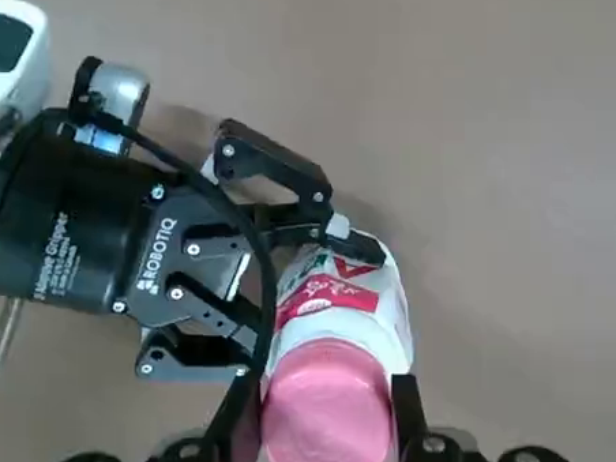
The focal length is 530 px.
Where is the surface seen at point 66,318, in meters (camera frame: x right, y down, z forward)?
(-0.161, 0.058, 0.371)

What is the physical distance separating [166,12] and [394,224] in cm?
20.8

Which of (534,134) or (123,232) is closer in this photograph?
(123,232)

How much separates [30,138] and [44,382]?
0.232 metres

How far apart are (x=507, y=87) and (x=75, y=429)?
37.1cm

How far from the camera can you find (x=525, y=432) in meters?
0.350

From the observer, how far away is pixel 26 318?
0.373m

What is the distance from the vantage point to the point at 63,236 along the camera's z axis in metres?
0.196

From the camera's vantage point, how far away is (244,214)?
22.3 centimetres

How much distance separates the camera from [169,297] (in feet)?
0.715

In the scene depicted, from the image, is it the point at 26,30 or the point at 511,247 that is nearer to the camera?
the point at 26,30

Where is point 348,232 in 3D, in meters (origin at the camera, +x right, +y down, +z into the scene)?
(0.019, 0.000, 0.246)

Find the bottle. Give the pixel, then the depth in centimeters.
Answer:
(342, 290), 18.9 centimeters

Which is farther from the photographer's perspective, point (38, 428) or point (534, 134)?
point (38, 428)

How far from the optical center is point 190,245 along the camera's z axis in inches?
8.52

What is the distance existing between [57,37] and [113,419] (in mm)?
259

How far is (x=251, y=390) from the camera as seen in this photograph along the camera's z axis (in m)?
0.140

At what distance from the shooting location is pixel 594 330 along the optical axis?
1.127ft
